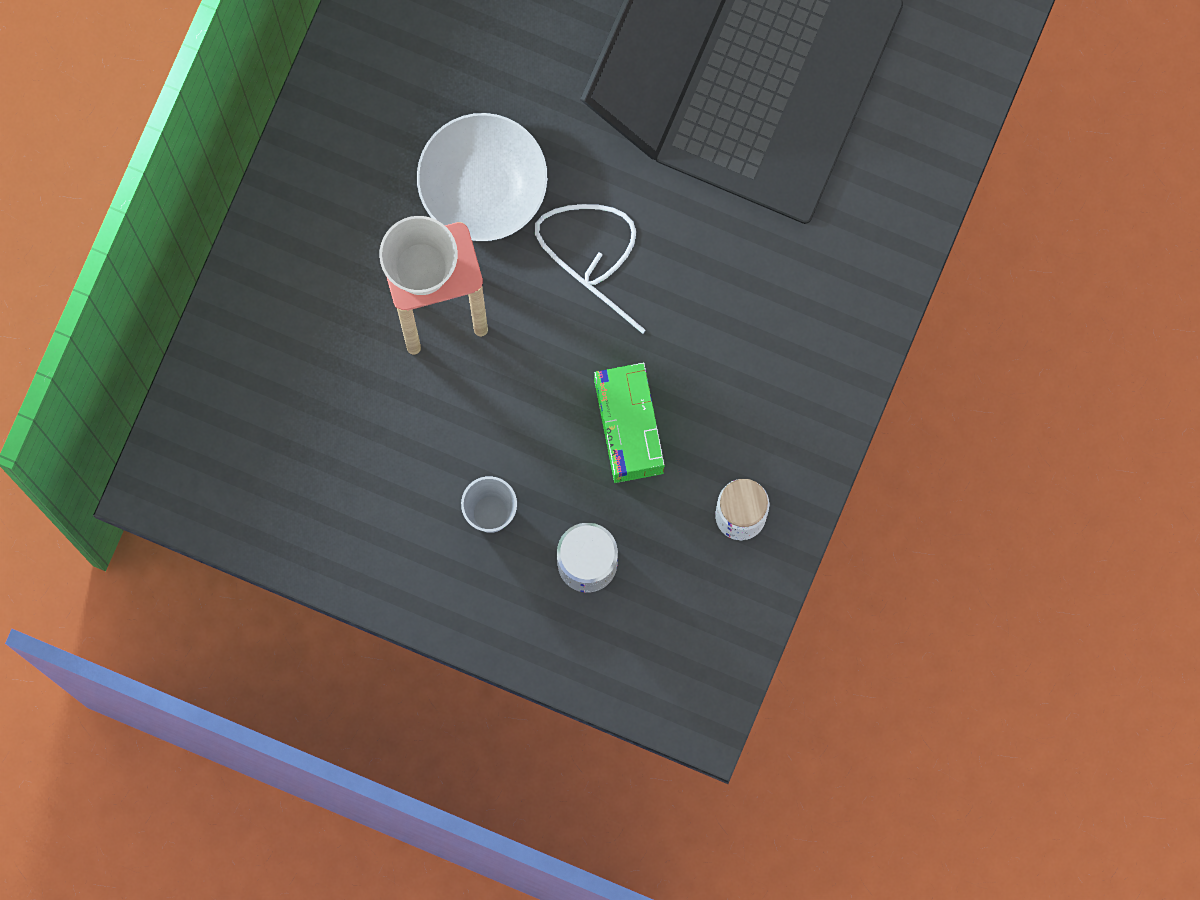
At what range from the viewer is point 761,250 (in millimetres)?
5593

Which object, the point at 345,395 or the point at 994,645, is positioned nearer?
the point at 345,395

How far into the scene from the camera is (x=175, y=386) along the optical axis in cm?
556.7

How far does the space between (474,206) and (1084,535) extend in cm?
115.9

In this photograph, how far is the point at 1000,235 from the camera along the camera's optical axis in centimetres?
633.6

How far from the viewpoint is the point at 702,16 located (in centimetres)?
559.4

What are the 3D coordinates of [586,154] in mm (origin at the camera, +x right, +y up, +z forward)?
(-17, 371, 5610)

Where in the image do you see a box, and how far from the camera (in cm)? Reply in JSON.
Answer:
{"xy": [629, 422], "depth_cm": 548.3}

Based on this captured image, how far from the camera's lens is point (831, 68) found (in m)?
5.614

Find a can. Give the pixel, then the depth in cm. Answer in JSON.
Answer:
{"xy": [587, 557], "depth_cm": 542.6}

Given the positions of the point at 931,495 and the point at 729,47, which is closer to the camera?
the point at 729,47

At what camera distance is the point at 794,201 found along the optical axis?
5.590m

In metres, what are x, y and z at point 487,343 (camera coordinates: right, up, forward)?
(-0.140, 0.133, 5.575)

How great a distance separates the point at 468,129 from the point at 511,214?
119mm

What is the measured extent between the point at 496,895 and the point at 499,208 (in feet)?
3.615

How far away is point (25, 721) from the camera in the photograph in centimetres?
623.4

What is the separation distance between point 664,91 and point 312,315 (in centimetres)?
52.1

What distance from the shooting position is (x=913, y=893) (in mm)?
6202
